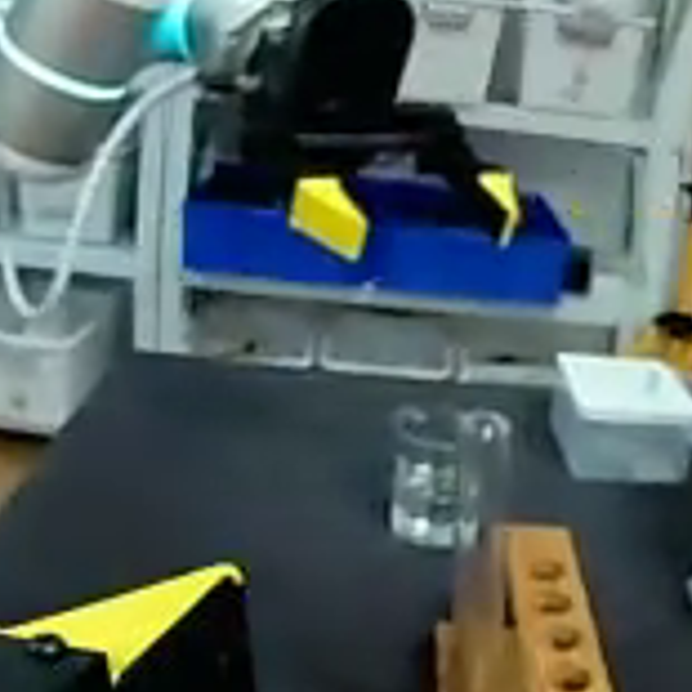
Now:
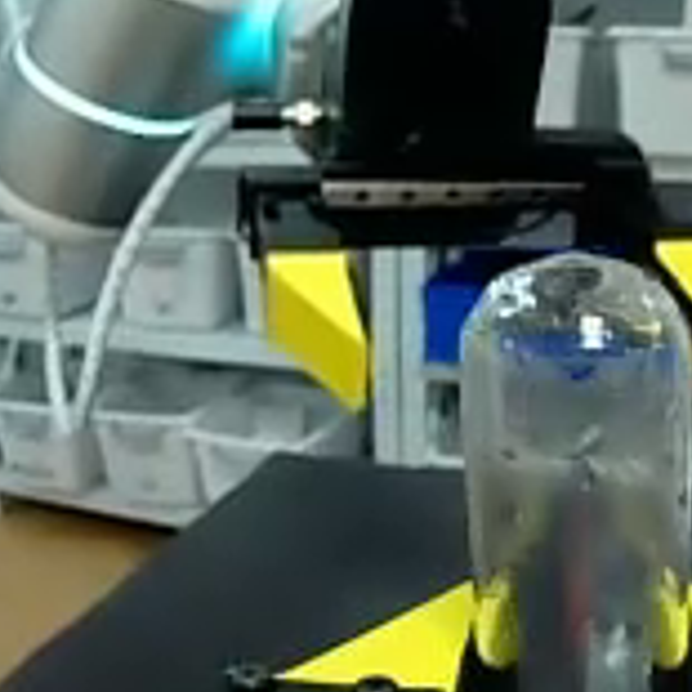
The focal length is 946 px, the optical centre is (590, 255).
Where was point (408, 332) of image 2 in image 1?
[168, 240]
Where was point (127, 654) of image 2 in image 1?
[77, 495]
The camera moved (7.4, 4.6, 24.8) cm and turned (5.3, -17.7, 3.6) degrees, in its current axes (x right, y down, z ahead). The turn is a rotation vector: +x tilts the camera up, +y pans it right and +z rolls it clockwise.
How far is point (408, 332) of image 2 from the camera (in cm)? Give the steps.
Match in image 1: (168, 240)
Lens distortion: too large to triangulate
Depth ≈ 188.0 cm
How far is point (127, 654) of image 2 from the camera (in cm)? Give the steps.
Match in image 1: (77, 495)
Lens distortion: too large to triangulate
Depth ≈ 40.7 cm
